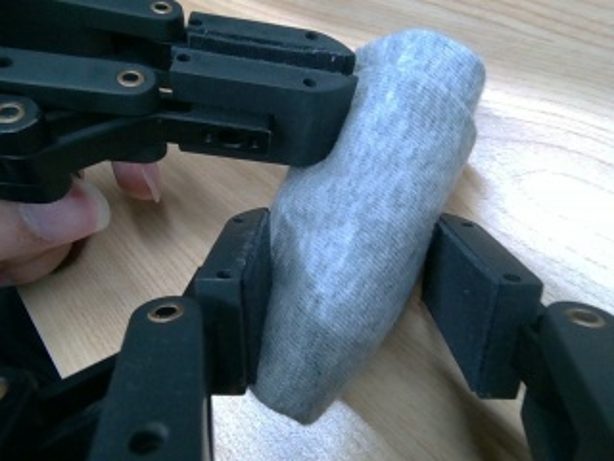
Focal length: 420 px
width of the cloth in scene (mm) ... 33
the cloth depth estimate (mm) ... 80
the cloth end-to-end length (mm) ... 80
